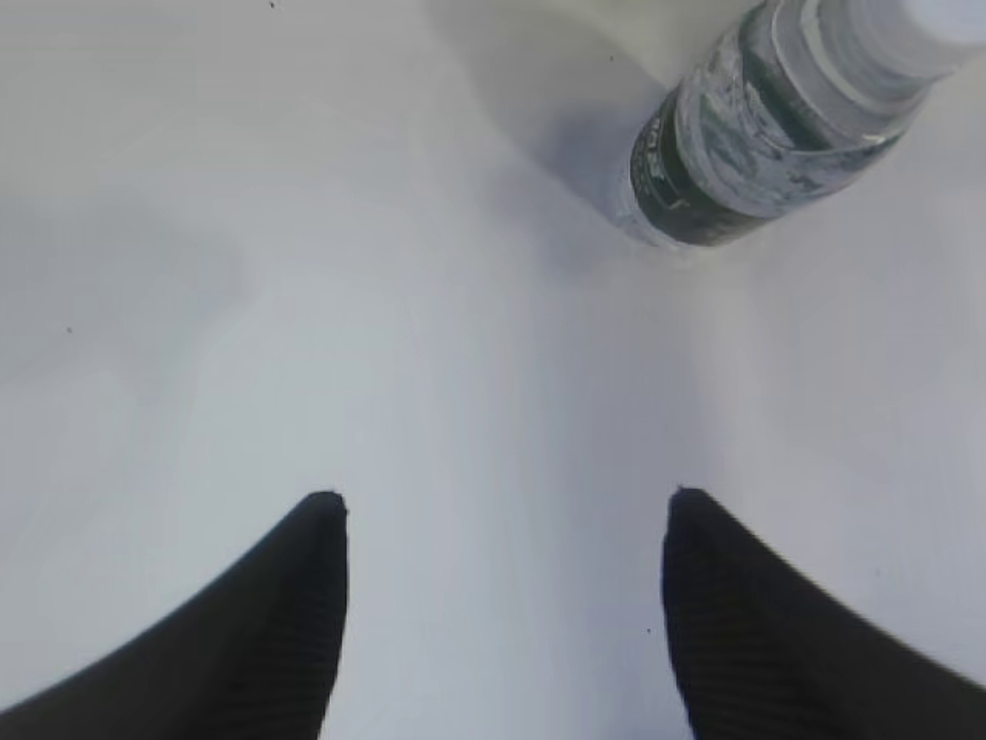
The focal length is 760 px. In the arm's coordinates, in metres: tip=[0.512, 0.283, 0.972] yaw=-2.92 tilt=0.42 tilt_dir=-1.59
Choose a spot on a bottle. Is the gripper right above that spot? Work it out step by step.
Bottle: at (812, 85)
Where the gripper would land: (451, 438)
Error right in the image ≈ 0.080 m
Error up in the image ≈ 0.098 m
Image right, in the arm's axes = (cos(yaw), sin(yaw)) = (cos(-2.92), sin(-2.92)) = (-0.976, -0.220)
Image up, in the arm's axes = (-sin(yaw), cos(yaw)) = (0.220, -0.976)
Move = error right · image right + error up · image up = 0.080 · (-0.976, -0.220) + 0.098 · (0.220, -0.976) = (-0.057, -0.113) m
Target = tip + move = (0.512, 0.283) + (-0.057, -0.113) = (0.455, 0.170) m
Length of the move = √((-0.057)² + (-0.113)²) = 0.127 m
Lined up (within 0.02 m)? 0.127 ≥ 0.02, so no
